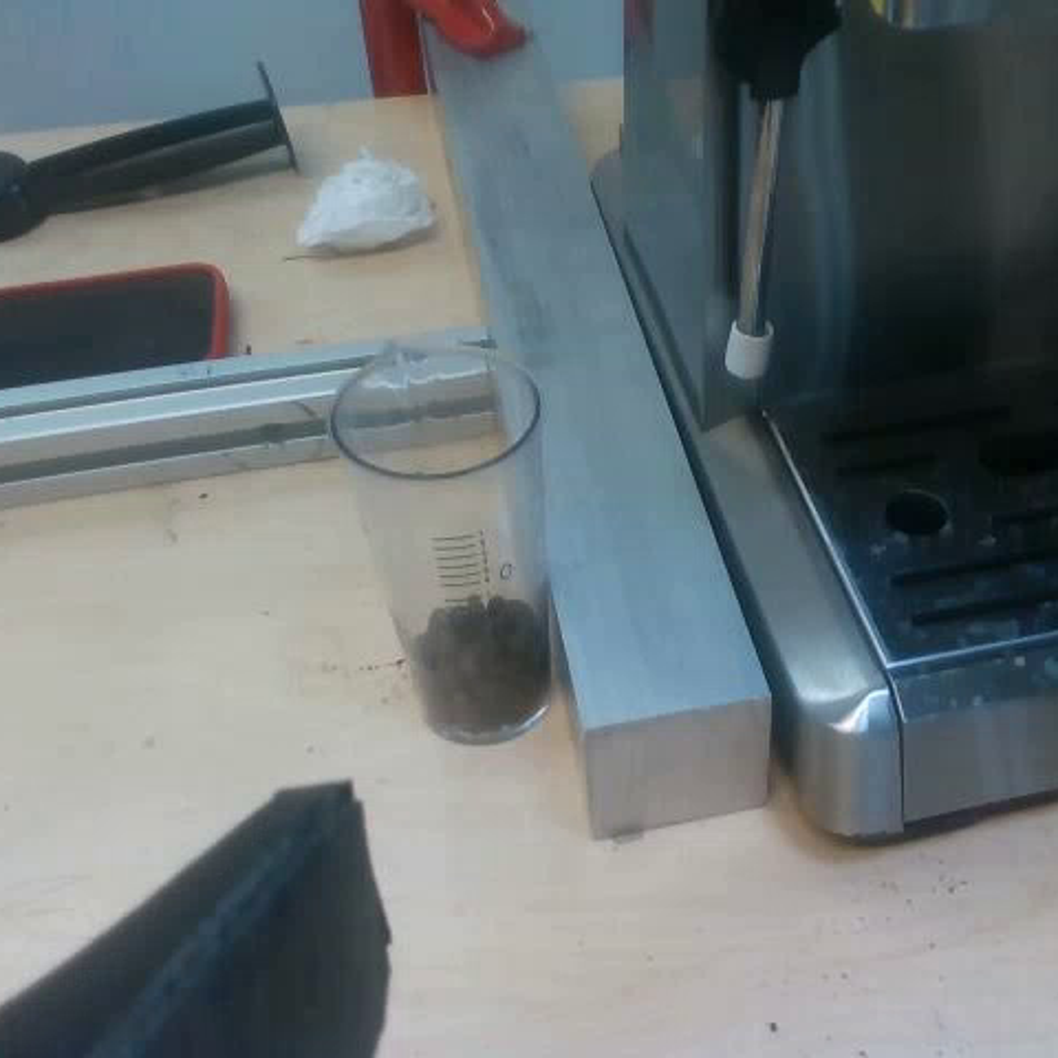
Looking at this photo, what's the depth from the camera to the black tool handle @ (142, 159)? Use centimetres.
Roughly 59.0 centimetres from the viewpoint.
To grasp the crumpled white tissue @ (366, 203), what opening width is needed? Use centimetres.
5.1 centimetres
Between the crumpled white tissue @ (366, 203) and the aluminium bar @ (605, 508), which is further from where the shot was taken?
Probably the crumpled white tissue.
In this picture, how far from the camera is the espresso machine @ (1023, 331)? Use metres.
I'd estimate 0.430 metres.
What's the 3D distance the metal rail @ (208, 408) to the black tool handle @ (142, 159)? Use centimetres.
Looks like 19.7 centimetres.
